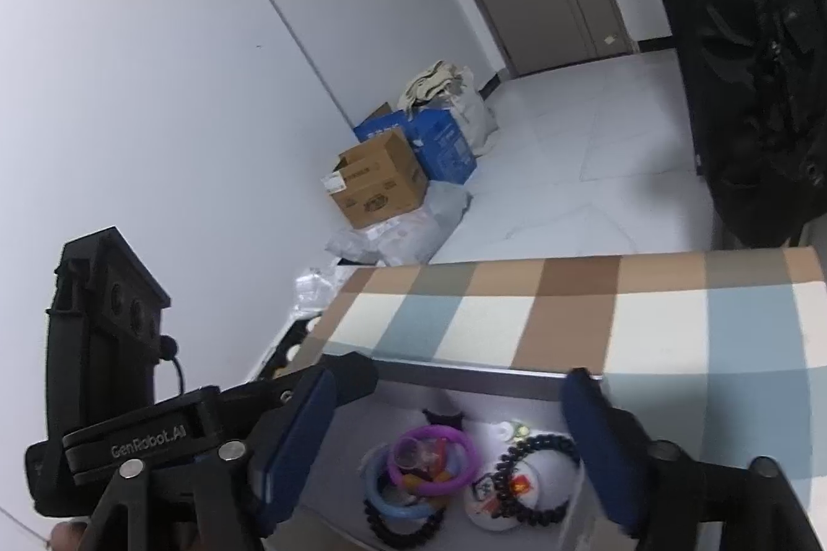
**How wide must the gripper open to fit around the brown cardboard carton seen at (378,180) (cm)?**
About 29.2 cm.

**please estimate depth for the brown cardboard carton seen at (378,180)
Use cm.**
About 112.8 cm.

